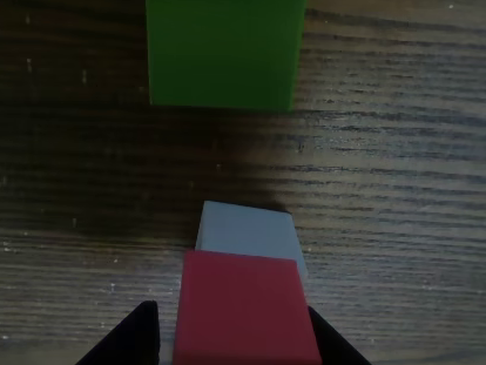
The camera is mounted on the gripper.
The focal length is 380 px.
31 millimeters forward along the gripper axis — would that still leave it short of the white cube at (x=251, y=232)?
Nope.

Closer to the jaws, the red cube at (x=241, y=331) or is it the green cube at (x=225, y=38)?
The red cube.

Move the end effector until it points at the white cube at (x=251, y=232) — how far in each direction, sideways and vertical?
7 millimeters right and 19 millimeters up.

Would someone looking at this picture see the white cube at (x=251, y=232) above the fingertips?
Yep.

